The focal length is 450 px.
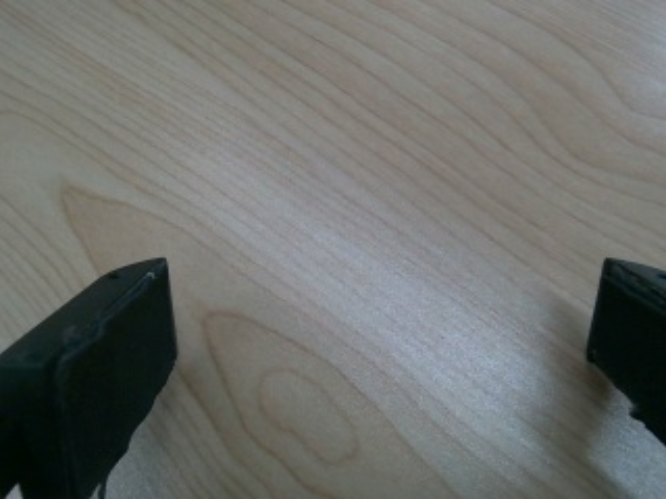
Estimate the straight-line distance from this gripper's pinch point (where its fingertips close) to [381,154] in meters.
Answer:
0.034

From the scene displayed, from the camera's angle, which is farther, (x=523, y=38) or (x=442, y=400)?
(x=523, y=38)

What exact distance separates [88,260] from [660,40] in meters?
0.177

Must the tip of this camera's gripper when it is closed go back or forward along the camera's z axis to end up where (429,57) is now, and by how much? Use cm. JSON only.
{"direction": "forward", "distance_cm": 2.6}

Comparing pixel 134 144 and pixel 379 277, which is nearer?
pixel 379 277

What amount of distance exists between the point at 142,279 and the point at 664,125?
138mm

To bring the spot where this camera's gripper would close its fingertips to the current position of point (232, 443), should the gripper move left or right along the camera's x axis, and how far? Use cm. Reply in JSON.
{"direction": "left", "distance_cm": 3.2}

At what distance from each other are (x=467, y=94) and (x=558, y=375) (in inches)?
3.18

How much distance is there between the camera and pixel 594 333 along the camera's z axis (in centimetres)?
8.8

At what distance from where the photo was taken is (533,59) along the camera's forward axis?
0.135 metres

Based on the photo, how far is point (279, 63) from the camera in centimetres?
14.0

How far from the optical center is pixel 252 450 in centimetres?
9.4

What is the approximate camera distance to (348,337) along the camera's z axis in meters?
0.103

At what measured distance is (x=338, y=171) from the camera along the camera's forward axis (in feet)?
0.401

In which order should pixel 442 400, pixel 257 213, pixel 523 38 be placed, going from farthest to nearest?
pixel 523 38
pixel 257 213
pixel 442 400

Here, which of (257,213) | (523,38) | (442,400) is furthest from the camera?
(523,38)

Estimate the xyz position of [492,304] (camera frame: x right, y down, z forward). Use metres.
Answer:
(0.037, 0.013, 0.105)

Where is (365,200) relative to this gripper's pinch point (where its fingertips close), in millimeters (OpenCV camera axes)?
(-2, -19, 6)

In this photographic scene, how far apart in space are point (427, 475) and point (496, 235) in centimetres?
5.8

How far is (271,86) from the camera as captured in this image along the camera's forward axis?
13.6 cm

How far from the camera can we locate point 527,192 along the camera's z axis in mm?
116

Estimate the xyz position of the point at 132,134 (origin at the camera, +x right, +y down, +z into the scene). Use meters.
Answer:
(-0.058, -0.034, 0.132)

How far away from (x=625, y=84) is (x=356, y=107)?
0.258 feet

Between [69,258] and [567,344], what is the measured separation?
0.400 feet

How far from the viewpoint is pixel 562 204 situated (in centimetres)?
11.4

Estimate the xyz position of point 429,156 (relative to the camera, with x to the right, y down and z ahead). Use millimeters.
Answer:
(26, -25, 123)

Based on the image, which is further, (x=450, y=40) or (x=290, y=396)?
(x=450, y=40)
